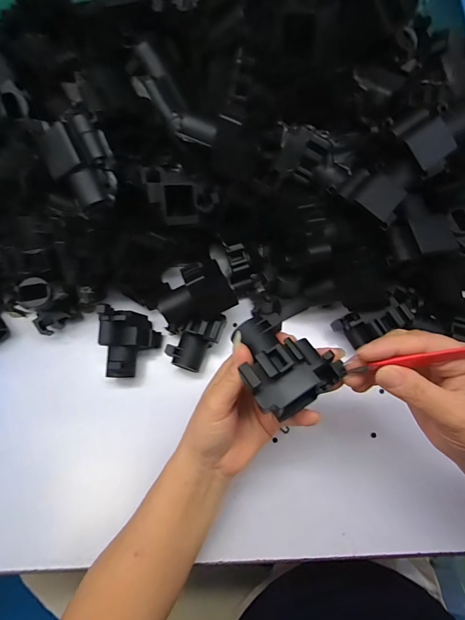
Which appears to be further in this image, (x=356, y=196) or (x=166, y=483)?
(x=356, y=196)

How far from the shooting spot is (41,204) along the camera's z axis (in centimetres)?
33.4

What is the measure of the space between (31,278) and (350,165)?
32.9 cm

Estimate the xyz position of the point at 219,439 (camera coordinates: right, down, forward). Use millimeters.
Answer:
(-10, 96, 254)

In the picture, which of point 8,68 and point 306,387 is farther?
point 8,68

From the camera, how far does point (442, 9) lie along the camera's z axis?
0.627 meters

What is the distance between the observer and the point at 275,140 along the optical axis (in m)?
0.329

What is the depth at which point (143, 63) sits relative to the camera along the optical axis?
0.315 meters

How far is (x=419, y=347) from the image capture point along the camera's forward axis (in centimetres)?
21.1

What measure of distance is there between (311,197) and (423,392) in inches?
7.94

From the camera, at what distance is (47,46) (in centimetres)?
32.6

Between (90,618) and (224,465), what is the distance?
152 millimetres

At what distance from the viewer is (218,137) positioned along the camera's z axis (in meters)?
0.282

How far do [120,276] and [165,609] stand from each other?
0.930 ft

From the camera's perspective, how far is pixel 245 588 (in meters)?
0.460

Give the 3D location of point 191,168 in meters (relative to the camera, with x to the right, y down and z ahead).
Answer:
(-0.040, -0.137, 0.329)

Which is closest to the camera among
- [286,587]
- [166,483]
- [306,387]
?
[306,387]

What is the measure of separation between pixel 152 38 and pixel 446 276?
36.3cm

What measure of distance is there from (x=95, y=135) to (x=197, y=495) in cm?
31.3

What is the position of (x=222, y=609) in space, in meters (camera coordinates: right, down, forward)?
(-0.013, 0.387, 0.442)

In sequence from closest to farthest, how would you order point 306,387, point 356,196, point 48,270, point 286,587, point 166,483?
point 306,387 < point 166,483 < point 356,196 < point 48,270 < point 286,587

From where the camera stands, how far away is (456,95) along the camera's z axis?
0.362m

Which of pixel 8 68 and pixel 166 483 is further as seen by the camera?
pixel 8 68
